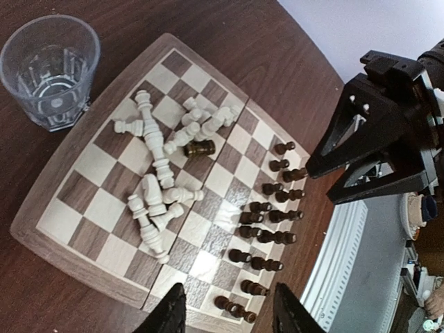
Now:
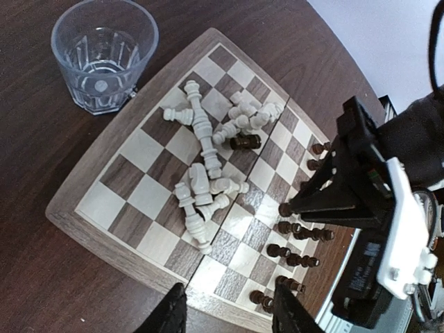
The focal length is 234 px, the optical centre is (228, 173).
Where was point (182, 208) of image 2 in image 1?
[136, 219]
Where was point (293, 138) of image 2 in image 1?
[253, 140]
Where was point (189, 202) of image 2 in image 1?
[142, 213]
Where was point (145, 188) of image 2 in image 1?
[100, 202]
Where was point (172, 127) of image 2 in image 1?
[124, 139]
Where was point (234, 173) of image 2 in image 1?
[188, 181]
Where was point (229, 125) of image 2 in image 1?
[181, 133]
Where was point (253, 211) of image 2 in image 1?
[211, 217]
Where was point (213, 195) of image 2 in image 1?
[167, 205]
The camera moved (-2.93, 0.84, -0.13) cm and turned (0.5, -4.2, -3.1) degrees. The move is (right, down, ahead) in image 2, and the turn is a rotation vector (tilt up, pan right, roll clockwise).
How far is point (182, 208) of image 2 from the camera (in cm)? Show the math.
Match in image 1: (136, 219)
Lens distortion: too large to triangulate
Depth ≈ 21.2 cm
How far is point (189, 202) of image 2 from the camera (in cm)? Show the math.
Match in image 1: (142, 213)
Lens distortion: too large to triangulate
Depth ≈ 20.4 cm
